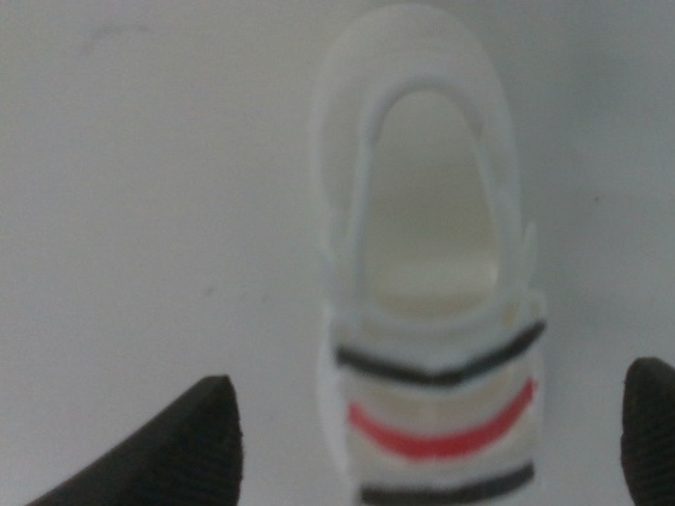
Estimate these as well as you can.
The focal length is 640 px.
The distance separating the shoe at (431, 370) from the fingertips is 5.4 centimetres.
